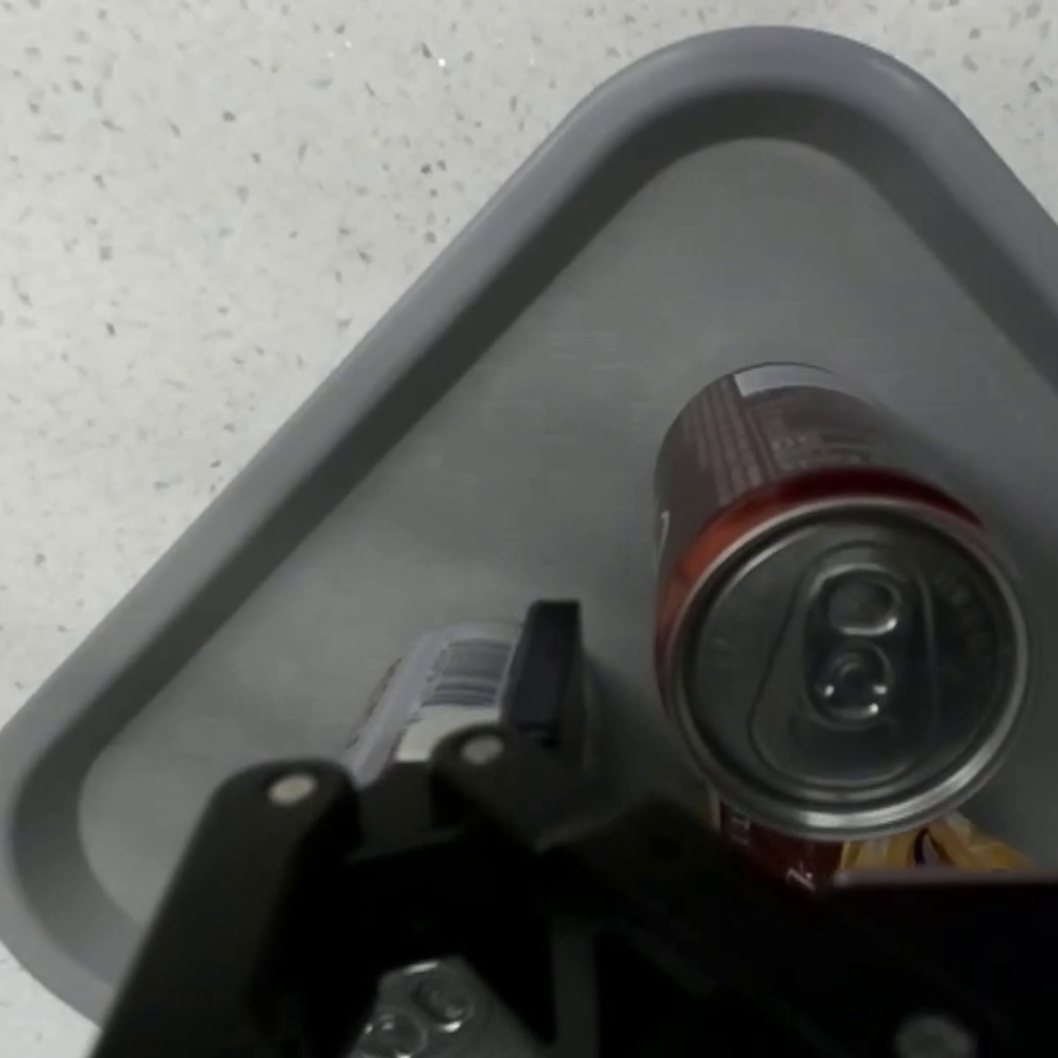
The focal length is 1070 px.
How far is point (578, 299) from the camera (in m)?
0.240
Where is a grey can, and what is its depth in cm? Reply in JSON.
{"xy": [839, 619], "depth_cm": 15.2}
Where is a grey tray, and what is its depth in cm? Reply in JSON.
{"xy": [767, 210], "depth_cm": 23.5}
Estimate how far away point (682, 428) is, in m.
0.230
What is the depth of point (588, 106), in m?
0.214
